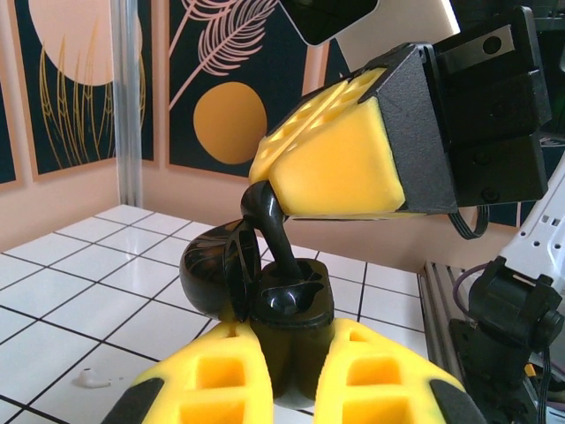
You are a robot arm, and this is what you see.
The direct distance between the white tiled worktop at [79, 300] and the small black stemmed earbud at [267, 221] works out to 0.507 metres.
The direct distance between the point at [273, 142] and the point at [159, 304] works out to 0.453 metres.
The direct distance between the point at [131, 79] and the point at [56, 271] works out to 0.462 metres.
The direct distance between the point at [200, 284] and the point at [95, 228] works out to 0.731 metres.
